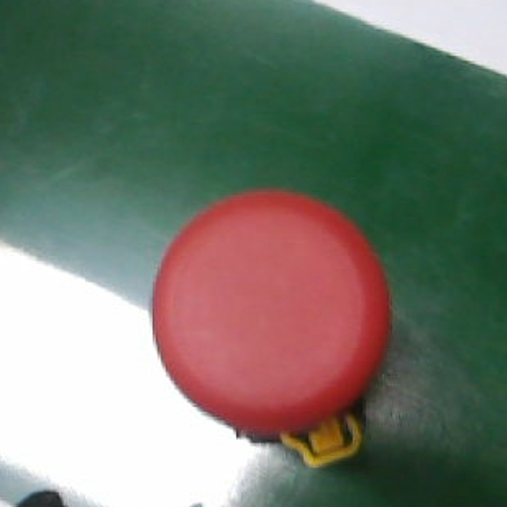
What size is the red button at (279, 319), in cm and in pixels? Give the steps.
Actual size: about 4.0 cm
Opposite edges: (186, 226), (358, 398)
Size in pixels = sqrt((358 - 186)^2 + (398 - 226)^2) = 243 px
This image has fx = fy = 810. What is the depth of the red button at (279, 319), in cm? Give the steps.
Depth = focal length * actual size / size in pixels = 810 * 4.0 / 243 = 13.3 cm
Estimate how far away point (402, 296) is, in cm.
20.1
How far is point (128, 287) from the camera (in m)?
0.205
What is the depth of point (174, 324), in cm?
12.9
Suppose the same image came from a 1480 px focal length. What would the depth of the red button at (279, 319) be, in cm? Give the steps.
Depth = focal length * actual size / size in pixels = 1480 * 4.0 / 243 = 24.4 cm
